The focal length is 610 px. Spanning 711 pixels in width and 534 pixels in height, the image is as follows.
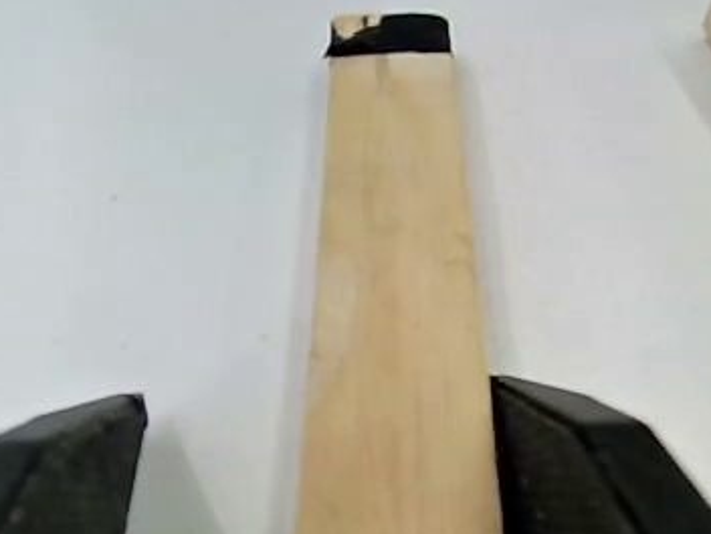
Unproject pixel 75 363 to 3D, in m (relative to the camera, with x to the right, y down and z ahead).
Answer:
(-0.054, 0.018, 0.111)

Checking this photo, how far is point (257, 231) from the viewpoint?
13.3 cm

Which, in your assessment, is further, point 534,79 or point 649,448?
point 534,79

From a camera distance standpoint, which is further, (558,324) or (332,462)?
(558,324)

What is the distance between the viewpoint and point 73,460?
2.63 inches

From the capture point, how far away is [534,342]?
119 millimetres

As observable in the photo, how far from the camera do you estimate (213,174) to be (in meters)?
0.14

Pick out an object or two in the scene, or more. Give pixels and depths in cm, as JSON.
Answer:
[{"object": "crossbar", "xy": [390, 272], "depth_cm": 10.5}]

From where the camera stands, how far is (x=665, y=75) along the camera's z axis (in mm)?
169

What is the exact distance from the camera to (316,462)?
0.271 ft

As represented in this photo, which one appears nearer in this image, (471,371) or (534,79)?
(471,371)

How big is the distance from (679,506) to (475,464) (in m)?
0.03

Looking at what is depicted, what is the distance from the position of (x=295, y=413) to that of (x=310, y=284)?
0.03m

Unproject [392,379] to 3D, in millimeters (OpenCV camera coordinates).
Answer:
(6, 17, 92)

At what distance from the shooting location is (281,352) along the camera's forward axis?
0.380 ft

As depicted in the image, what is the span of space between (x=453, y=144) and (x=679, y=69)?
0.07 meters

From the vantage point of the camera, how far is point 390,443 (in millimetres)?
85

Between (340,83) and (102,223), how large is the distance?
6.2cm
